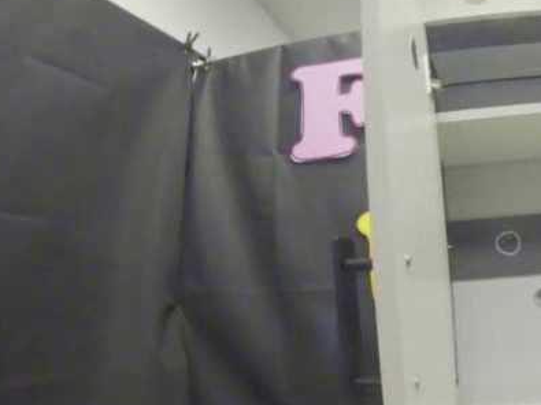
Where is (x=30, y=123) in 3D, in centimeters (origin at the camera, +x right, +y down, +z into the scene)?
(-54.1, -19.0, 84.9)

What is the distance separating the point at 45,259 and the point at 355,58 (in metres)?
0.973

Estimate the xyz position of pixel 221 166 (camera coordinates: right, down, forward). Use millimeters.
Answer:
(-140, -113, 1217)

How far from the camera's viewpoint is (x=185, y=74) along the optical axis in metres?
1.317

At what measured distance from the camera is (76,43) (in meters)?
0.963

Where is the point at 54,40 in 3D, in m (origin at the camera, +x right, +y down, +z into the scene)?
(-0.555, -0.428, 0.905)

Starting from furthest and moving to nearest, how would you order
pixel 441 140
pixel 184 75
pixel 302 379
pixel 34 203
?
pixel 184 75, pixel 302 379, pixel 34 203, pixel 441 140

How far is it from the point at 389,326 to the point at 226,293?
2.901ft

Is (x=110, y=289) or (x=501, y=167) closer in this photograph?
(x=501, y=167)

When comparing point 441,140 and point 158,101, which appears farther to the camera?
point 158,101

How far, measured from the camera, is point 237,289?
1.121 meters

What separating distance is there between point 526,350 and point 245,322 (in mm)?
698

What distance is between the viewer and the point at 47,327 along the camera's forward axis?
2.633ft

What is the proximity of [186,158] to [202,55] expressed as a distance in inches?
16.67

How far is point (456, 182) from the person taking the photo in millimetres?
726

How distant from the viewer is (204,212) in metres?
1.179

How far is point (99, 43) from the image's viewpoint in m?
1.031

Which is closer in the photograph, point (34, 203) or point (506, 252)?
point (506, 252)

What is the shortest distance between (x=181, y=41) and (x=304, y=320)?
1095mm

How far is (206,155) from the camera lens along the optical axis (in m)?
1.228

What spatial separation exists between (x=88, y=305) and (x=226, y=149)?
60.9 cm

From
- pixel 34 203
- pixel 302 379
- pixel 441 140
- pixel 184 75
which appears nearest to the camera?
pixel 441 140

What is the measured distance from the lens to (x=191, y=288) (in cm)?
116.4
